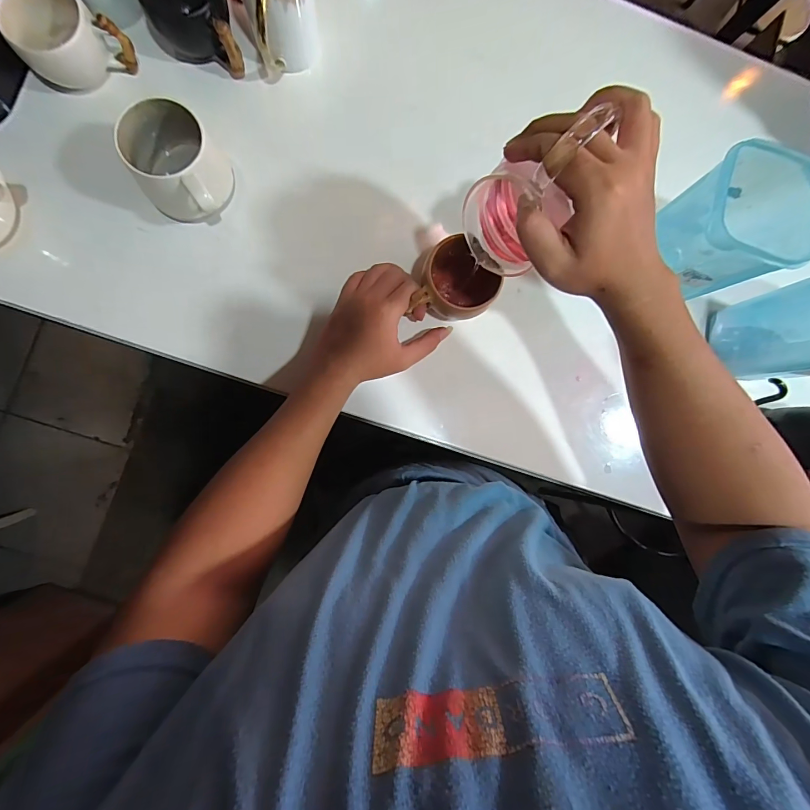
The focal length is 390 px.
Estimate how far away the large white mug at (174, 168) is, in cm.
39.8
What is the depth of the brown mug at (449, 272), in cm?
42.5
